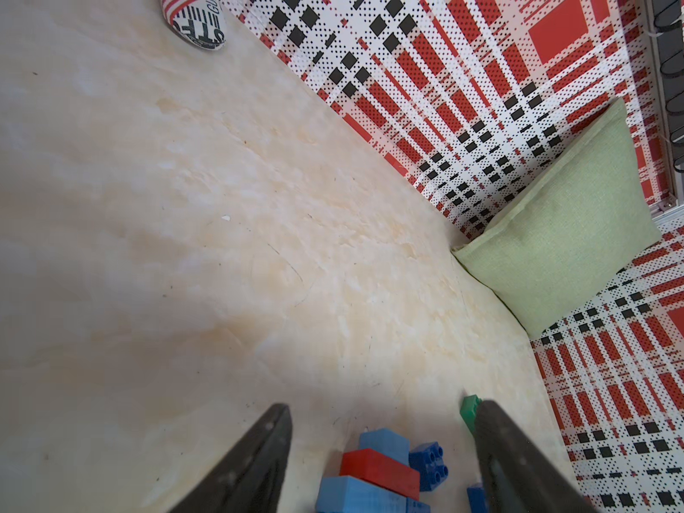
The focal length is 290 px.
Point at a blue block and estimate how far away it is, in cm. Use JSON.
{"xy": [348, 494], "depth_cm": 19.8}
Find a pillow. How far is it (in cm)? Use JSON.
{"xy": [576, 227], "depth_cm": 57.8}
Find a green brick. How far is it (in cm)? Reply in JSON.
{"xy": [467, 403], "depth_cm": 40.2}
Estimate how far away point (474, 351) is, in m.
0.507
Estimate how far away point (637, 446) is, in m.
0.624
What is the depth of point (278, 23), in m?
0.441
